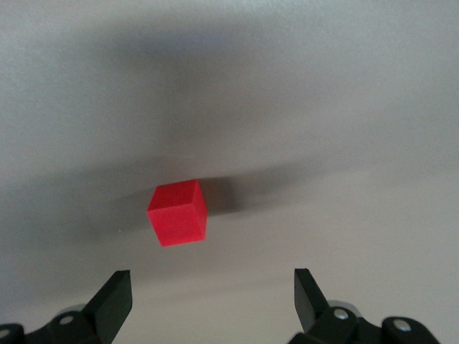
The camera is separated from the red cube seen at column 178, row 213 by 19.5 centimeters.
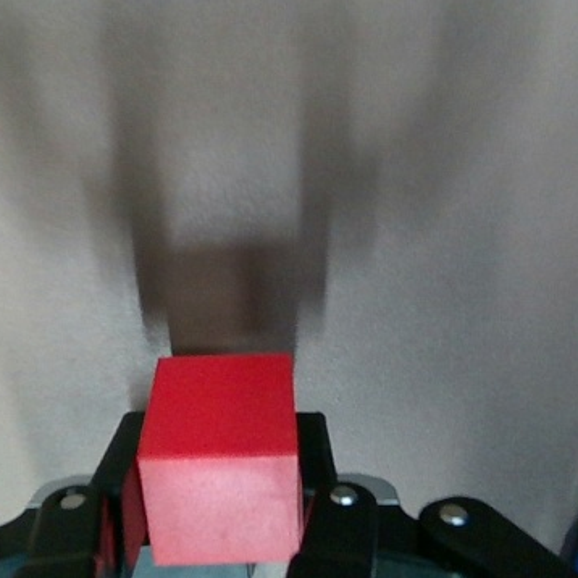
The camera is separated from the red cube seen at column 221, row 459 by 13.0 centimeters.
